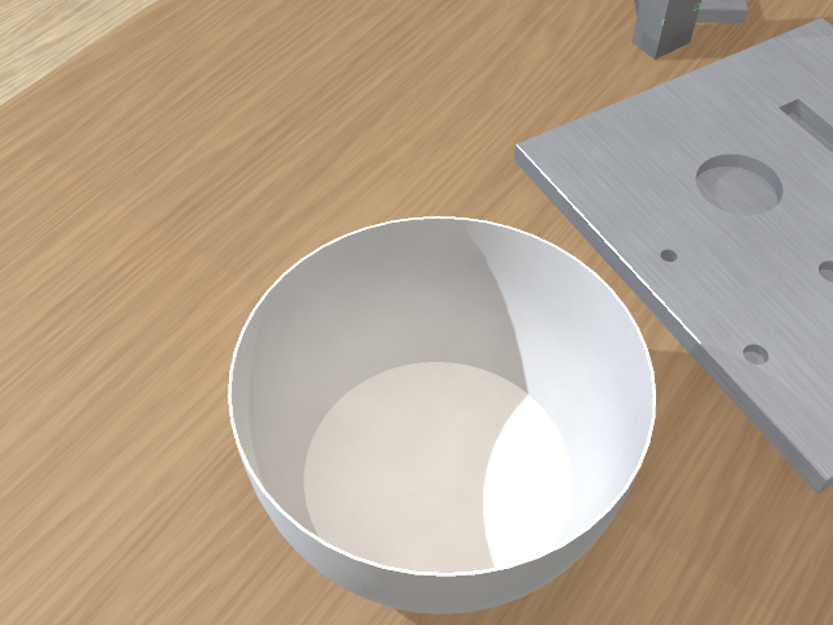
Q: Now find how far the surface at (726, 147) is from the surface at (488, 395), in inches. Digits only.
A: 8
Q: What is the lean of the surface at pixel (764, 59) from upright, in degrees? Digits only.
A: 90
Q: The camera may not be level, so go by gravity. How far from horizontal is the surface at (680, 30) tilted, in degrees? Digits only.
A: 90
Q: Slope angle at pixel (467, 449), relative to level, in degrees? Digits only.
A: 0
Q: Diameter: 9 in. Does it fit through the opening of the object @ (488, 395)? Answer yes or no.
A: No.
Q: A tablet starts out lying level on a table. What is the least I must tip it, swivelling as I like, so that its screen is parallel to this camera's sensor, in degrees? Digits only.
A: 37
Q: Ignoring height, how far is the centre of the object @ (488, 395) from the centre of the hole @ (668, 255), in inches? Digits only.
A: 6
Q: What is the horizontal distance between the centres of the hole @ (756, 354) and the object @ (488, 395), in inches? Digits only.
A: 6
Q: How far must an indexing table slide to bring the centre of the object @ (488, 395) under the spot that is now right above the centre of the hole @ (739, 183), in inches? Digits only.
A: 8
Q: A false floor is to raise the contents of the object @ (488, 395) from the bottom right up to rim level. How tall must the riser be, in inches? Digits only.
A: 3
